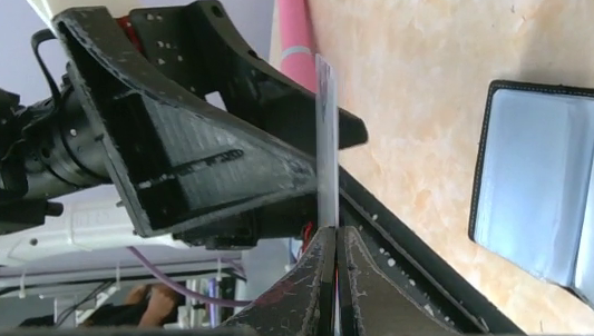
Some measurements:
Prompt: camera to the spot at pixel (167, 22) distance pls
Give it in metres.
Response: 0.258 metres from the camera.

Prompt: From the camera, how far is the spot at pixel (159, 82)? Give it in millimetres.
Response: It's about 207 millimetres away.

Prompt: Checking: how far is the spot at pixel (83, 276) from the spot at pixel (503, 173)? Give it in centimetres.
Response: Straight line: 73.6 centimetres.

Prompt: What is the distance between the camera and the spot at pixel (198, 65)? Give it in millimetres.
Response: About 270 millimetres from the camera.

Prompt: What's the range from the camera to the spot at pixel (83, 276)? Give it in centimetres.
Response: The depth is 81.6 centimetres.

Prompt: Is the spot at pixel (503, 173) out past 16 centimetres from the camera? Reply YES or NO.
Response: YES.

